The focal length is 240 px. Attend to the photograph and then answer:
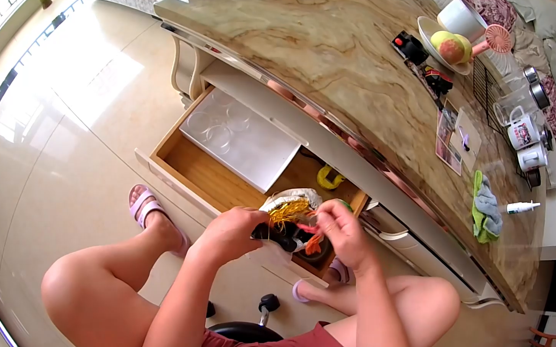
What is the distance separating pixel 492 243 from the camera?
332mm

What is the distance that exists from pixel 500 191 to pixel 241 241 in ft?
1.936

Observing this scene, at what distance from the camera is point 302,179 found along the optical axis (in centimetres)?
60.9

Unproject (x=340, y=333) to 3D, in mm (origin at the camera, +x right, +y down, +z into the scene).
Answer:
(124, 318, 378)

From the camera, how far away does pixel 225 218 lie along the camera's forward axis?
34.7cm

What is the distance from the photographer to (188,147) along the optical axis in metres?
0.572

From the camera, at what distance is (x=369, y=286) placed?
0.312 metres

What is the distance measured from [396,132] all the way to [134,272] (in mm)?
517

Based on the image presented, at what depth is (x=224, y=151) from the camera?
576 mm

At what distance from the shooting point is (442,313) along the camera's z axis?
28.8 cm

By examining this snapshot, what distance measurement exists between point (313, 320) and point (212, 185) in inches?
20.51

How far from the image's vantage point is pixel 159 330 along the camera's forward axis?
23.2 centimetres

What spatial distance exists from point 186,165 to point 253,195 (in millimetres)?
186

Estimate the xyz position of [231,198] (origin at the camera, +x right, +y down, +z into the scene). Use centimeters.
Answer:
(-11.2, 5.9, 55.8)

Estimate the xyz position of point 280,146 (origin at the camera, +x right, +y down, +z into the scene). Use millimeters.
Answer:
(7, -71, 624)

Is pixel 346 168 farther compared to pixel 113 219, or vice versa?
pixel 113 219

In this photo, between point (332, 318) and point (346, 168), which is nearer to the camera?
point (346, 168)

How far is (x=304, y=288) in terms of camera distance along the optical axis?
24.46 inches

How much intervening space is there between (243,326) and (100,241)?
0.541 m

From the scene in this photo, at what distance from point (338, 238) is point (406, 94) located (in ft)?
0.906
